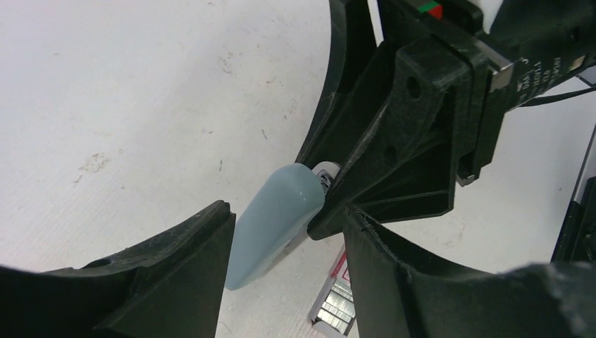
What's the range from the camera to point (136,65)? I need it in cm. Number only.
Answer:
34.1
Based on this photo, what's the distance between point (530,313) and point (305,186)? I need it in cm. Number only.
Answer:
11.6
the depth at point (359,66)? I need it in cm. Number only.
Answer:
15.1
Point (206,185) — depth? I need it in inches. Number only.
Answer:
12.6
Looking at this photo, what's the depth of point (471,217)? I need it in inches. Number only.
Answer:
14.6
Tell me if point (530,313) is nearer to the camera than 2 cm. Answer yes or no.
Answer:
No.
